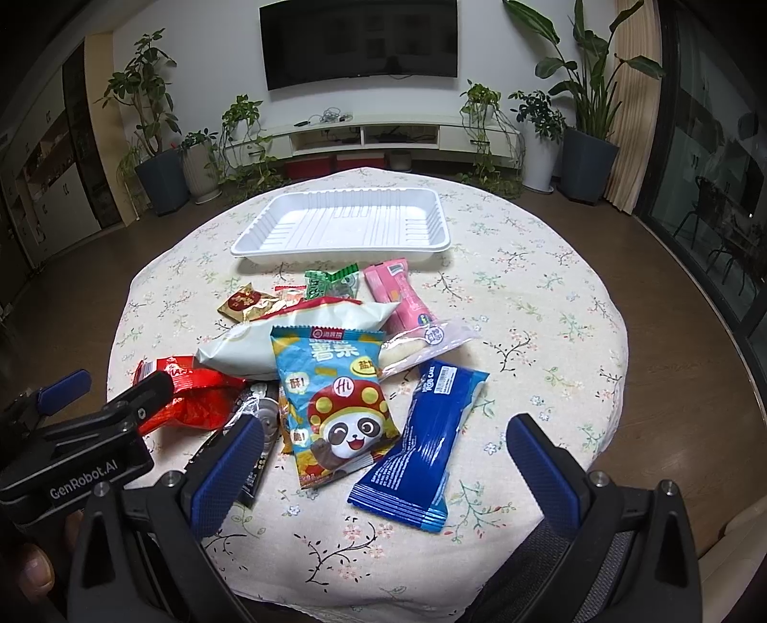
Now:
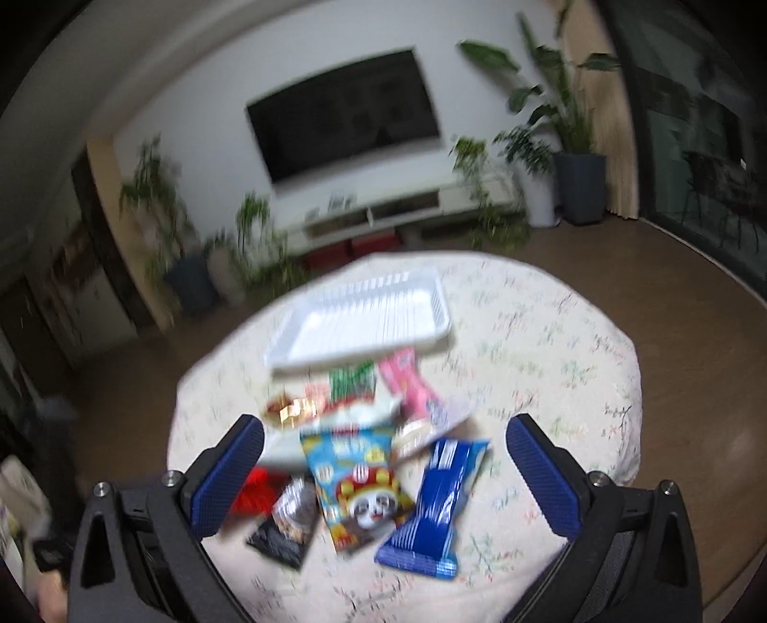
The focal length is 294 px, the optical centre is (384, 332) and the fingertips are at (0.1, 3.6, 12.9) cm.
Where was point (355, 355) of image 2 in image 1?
[338, 256]
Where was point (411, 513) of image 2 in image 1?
[394, 444]
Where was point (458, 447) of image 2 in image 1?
[458, 373]
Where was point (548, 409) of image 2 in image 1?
[546, 355]
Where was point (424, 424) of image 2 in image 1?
[416, 340]
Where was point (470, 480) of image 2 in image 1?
[464, 415]
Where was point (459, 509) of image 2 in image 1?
[452, 448]
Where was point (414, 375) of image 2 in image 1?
[406, 286]
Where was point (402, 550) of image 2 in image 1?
[383, 491]
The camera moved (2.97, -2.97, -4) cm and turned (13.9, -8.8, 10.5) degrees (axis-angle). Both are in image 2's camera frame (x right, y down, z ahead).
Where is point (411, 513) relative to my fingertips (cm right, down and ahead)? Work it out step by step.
Match in image 1: (394, 444)
Lens distortion: large, but it mostly cancels out here
With the camera's turn undone = (394, 444) rotated by (-13.9, 8.8, -10.5) degrees = (475, 531)
Shift in x = 475 - 411 = 64 px
Pixels from centre = 475 - 384 = 91 px
Depth = (focal length * move right - pixels from centre * move ahead) / shift = (294 * 2.97 - 91 * (-4)) / 64 = (873.18 - (-364)) / 64 = 1237.18 / 64 = 19.3 cm
Right of the camera: about 2.0 cm
Down from the camera: about 13.7 cm
Offset = (right, down, depth) - fingertips = (2.0, 13.7, 19.3) - (0.1, 3.6, 12.9) = (1.9, 10.1, 6.4) cm
If I closed now, would that point be between the fingertips? no
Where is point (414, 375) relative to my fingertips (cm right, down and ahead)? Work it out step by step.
Match in image 1: (406, 286)
Lens distortion: small
With the camera's turn undone = (406, 286) rotated by (-13.9, 8.8, -10.5) degrees = (449, 350)
Shift in x = 449 - 414 = 35 px
Pixels from centre = 449 - 384 = 65 px
Depth = (focal length * move right - pixels from centre * move ahead) / shift = (294 * 2.97 - 65 * (-4)) / 35 = (873.18 - (-260)) / 35 = 1133.18 / 35 = 32.4 cm
Right of the camera = (x - centre x) * depth / focal length = (414 - 384) * 32.4 / 294 = 3.3 cm
Down from the camera = (y - centre y) * depth / focal length = (375 - 332) * 32.4 / 294 = 4.7 cm
Offset = (right, down, depth) - fingertips = (3.3, 4.7, 32.4) - (0.1, 3.6, 12.9) = (3.2, 1.1, 19.5) cm
If I closed now, would that point be between the fingertips? no
